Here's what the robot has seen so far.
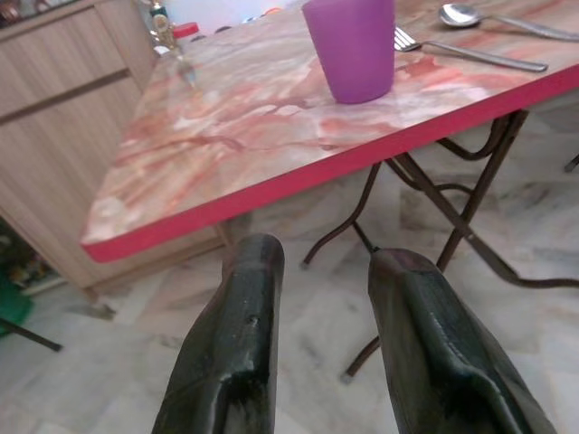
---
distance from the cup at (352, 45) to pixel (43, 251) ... 131.1 cm.
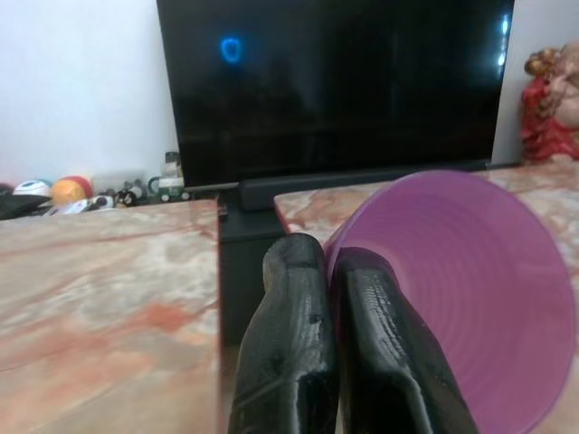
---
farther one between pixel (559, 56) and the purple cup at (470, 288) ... Pixel (559, 56).
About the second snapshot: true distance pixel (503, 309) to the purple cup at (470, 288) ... 1.3 cm.
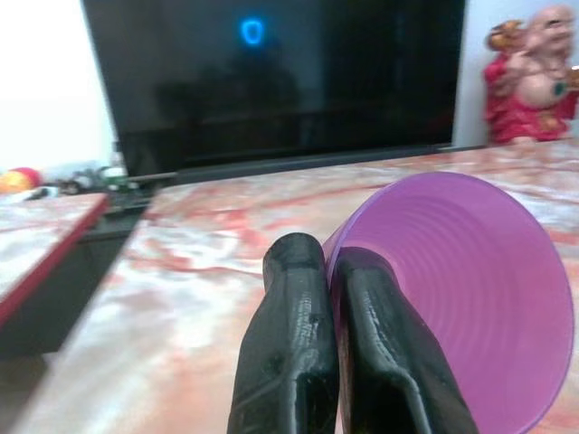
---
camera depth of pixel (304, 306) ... 6.7 cm.
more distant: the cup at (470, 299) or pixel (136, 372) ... Pixel (136, 372).
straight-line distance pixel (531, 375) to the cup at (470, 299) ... 3.3 cm.
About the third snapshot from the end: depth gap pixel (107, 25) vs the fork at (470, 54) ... 59.0 cm.
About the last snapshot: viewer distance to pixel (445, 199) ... 11.6 cm.
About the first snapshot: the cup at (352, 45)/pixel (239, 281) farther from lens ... The cup at (352, 45).
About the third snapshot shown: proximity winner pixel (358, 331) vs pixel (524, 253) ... Pixel (358, 331).
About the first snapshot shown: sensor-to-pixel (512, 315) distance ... 87.6 cm.
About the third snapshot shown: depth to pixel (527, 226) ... 10.8 cm.
